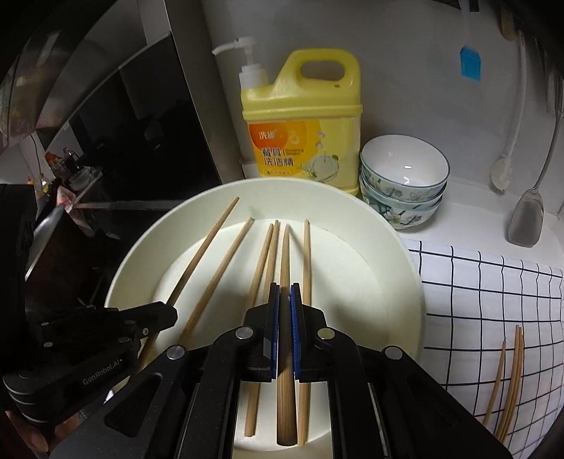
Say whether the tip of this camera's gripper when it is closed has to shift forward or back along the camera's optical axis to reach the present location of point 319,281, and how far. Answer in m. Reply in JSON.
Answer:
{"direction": "forward", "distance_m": 0.087}

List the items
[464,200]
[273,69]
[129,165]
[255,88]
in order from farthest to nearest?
[129,165]
[464,200]
[273,69]
[255,88]

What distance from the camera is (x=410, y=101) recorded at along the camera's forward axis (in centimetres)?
21.6

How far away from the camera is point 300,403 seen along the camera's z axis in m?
0.126

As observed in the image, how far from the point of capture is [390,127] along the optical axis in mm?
258

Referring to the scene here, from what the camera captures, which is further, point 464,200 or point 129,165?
point 129,165

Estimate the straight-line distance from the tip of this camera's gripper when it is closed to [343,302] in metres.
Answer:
0.091

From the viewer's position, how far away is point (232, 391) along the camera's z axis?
0.051 metres

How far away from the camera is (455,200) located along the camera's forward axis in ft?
0.942

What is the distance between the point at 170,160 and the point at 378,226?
0.328 meters

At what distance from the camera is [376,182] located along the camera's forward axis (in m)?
0.221

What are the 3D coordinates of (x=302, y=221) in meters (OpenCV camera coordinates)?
(0.024, -0.024, 0.267)

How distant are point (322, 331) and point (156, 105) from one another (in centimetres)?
34.4

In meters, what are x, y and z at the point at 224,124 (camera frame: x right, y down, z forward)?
(-0.095, -0.187, 0.303)

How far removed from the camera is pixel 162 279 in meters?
0.244

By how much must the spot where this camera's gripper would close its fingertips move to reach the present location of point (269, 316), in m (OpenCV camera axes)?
(-0.007, -0.004, -0.040)

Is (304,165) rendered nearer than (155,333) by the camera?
No

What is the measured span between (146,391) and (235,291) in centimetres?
17.2

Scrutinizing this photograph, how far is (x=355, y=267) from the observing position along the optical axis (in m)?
0.219

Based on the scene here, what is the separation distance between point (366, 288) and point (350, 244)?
0.055 m

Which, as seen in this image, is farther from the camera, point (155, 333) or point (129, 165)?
point (129, 165)

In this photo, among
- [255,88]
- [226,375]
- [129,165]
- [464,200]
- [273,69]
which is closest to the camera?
[226,375]

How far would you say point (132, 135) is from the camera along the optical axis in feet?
0.926

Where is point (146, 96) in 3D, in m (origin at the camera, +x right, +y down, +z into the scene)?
(-0.203, -0.214, 0.219)

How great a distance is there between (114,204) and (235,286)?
1.675ft

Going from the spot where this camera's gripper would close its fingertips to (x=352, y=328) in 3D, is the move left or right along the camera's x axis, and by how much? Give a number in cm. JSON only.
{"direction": "right", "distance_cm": 6.2}

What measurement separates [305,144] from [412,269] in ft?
0.575
